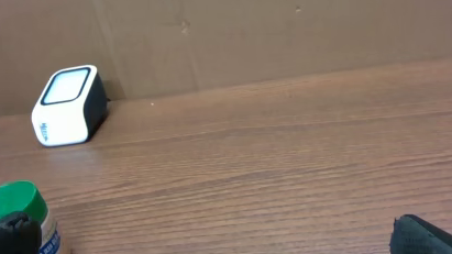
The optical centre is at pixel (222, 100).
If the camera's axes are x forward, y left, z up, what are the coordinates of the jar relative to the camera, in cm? (31.1, 18.0, -8.4)
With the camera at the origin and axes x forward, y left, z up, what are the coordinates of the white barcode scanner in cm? (54.3, 23.2, -1.8)
